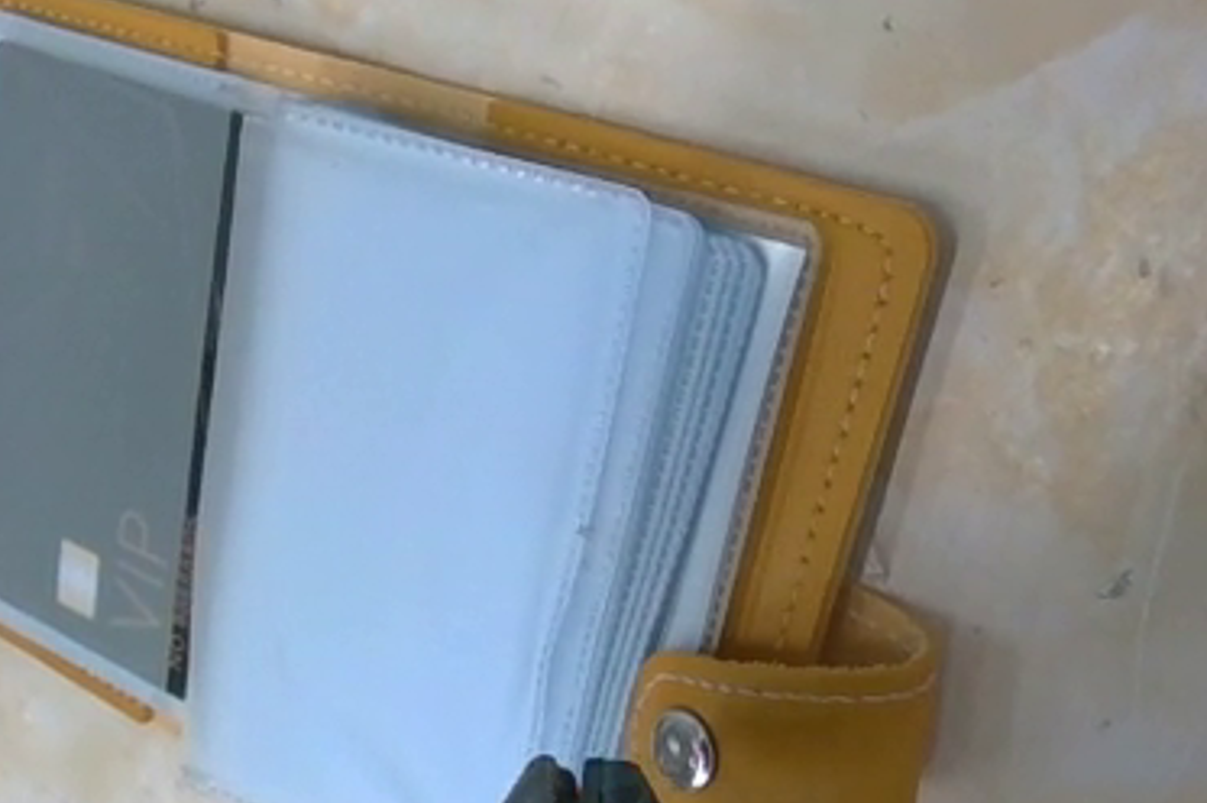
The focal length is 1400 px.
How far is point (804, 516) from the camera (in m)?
0.156
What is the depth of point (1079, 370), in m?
0.144
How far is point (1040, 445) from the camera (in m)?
0.148
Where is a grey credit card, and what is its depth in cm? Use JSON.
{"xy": [105, 157], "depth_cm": 19.1}
